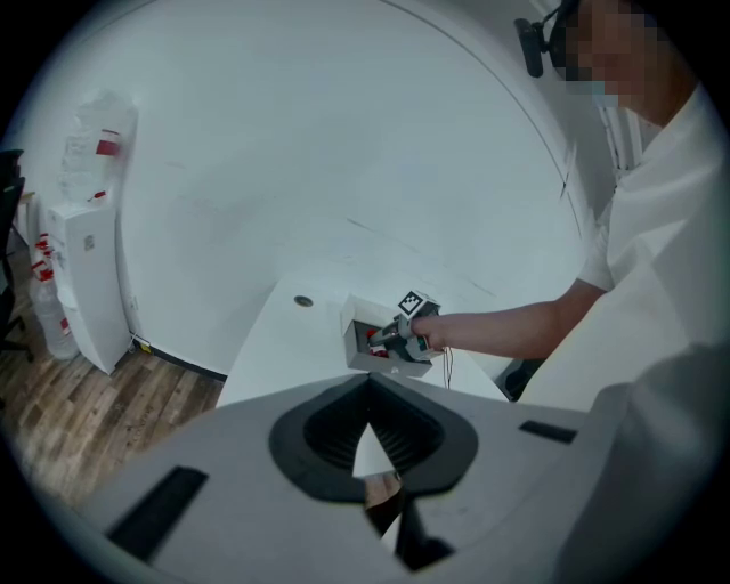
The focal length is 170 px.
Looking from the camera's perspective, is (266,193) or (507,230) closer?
(266,193)

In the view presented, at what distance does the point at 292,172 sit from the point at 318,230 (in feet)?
0.710

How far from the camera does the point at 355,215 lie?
1.904 feet

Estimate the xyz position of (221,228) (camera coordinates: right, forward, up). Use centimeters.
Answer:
(-50.4, 48.0, 22.1)

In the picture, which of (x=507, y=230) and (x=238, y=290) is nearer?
(x=238, y=290)

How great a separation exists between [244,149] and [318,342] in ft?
2.145

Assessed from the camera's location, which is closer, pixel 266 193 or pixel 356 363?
pixel 356 363

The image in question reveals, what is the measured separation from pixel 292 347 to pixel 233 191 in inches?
21.44

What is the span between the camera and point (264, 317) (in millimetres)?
410

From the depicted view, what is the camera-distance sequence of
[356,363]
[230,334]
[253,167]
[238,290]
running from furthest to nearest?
1. [230,334]
2. [238,290]
3. [253,167]
4. [356,363]

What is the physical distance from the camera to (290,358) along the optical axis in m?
0.342

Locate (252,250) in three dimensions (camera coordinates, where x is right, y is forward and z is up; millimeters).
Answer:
(-405, 544, 148)

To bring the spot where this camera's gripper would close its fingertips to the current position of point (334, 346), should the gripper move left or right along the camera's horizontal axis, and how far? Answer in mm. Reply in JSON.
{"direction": "left", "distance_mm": 91}

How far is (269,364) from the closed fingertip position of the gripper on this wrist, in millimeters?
296

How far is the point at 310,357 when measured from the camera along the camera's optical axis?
14.65 inches

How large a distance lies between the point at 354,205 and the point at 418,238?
11.28 inches

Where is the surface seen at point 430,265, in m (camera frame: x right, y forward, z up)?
(0.288, 0.734, 0.118)

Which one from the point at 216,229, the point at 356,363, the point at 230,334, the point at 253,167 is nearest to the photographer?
the point at 356,363

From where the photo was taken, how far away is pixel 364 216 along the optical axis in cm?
58.9

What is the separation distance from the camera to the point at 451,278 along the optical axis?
0.792m

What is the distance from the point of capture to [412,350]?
378 mm

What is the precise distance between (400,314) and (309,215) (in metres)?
0.444

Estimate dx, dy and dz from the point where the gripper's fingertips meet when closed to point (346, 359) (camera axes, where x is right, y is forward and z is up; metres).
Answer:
(-0.057, 0.304, -0.118)

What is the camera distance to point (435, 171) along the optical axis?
0.561 meters

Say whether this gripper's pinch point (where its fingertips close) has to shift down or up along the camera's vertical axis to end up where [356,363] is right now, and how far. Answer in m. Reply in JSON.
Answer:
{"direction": "down", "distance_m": 0.116}

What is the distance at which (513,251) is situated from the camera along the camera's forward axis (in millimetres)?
816

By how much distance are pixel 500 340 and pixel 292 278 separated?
65.5cm
